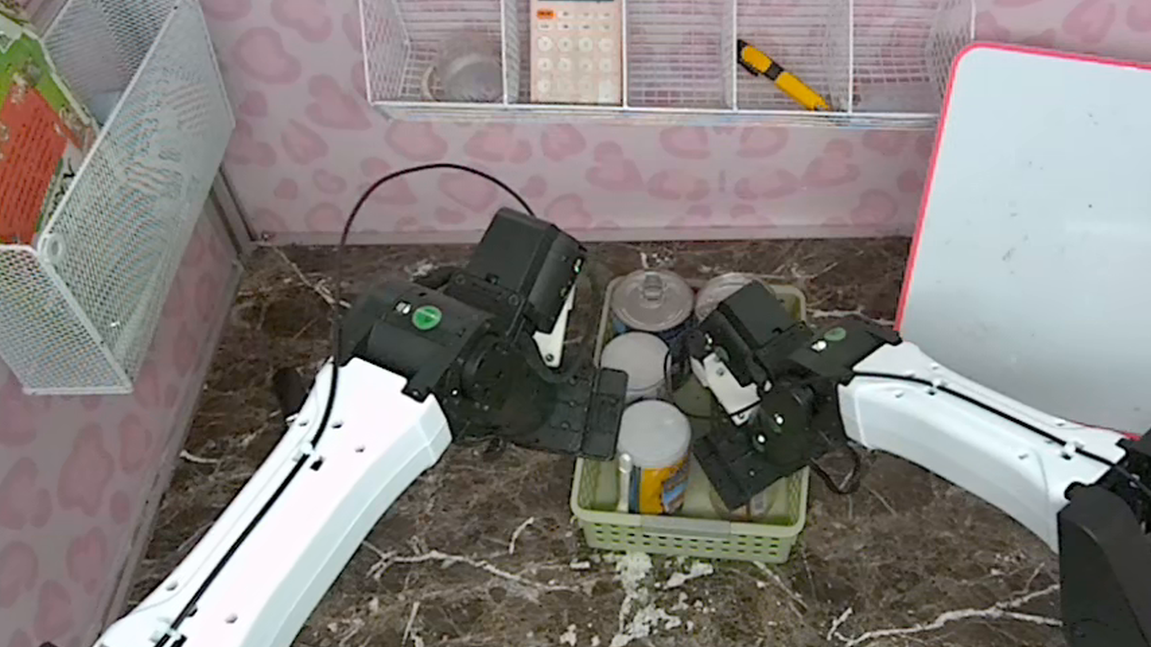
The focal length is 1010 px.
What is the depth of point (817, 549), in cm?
96.6
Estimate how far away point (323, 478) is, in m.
0.477
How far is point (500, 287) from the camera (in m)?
0.591
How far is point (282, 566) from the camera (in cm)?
45.1
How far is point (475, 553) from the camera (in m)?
0.965
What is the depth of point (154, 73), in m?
0.822
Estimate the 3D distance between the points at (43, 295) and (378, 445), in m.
0.402
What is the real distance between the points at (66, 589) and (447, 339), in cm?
65.6
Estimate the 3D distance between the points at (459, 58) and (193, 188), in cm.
27.5
